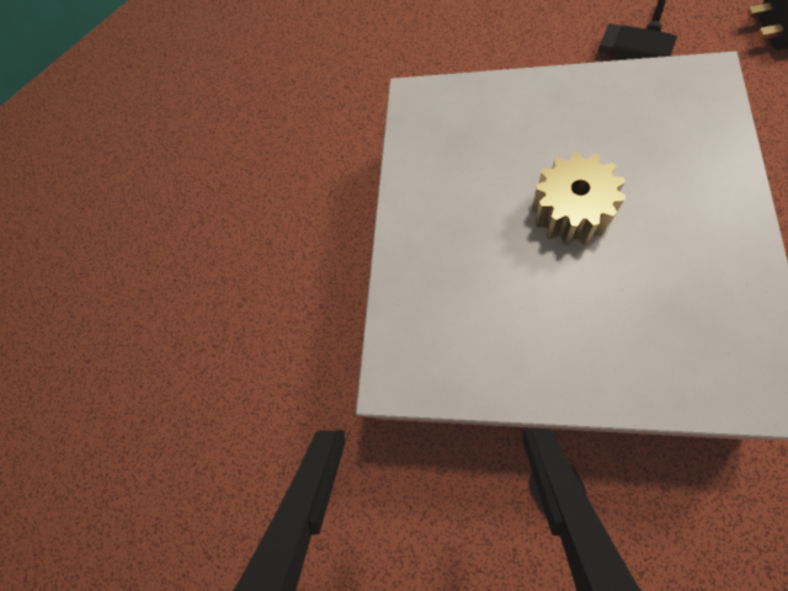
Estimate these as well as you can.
Q1. Quick check: fingertips to the plug at x=635, y=42, along the approach axis, how far? Tell me briefly.
A1. 27.0 cm more.

Q2. How far is the bolt at x=656, y=16 from me, looking through this camera? Tell me briefly.
A2. 32.1 cm or so.

Q3. Work out whether, in its camera frame, the gripper shifts up or down to point straight at the bolt at x=656, y=16. Tell me briefly.
A3. Go up.

Q4. Point x=4, y=544 closer than 20 cm to the fingertips?
A4. No.

Q5. If we only count the gripper's forward direction, how far is the gear at x=573, y=206 from the fingertips? Tell me briefly.
A5. About 10.9 cm along the axis.

